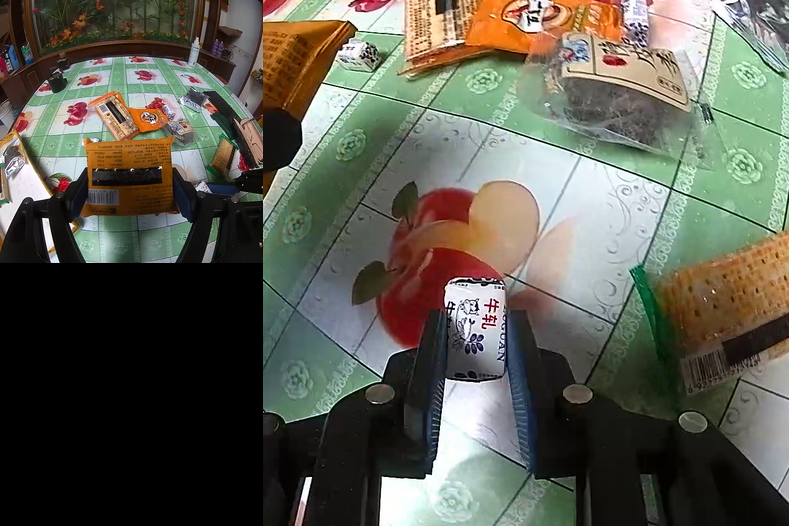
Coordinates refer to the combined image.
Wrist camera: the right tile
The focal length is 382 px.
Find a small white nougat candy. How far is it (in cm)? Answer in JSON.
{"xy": [476, 333], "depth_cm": 11.7}
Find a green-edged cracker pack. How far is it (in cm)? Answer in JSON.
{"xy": [757, 299], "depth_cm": 11.2}
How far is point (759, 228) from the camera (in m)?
0.14
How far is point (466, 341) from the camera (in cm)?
11.6
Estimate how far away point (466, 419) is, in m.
0.14
